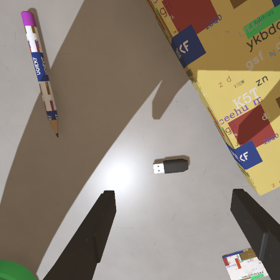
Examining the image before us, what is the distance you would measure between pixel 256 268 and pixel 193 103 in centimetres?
24.3

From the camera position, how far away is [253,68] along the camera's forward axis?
14.3cm

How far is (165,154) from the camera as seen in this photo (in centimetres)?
20.7

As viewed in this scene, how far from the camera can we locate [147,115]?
0.647 ft

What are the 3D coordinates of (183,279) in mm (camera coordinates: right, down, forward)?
(64, 200, 256)

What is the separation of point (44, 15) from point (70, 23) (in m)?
0.03

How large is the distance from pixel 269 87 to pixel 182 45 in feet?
0.27

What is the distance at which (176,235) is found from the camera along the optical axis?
0.775 feet

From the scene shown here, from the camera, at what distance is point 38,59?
0.19m

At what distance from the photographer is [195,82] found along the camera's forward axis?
0.512 ft

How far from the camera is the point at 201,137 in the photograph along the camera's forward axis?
7.69 inches

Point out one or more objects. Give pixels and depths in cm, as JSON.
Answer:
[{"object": "card", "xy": [244, 265], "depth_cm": 23.5}, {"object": "USB stick", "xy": [170, 166], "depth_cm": 20.1}, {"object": "book", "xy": [266, 74], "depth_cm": 14.3}, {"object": "pen", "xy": [40, 68], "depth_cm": 19.0}]

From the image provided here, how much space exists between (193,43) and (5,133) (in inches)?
8.94

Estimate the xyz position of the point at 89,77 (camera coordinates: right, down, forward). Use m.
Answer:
(-0.051, -0.066, 0.195)

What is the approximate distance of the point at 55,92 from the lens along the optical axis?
0.672 feet
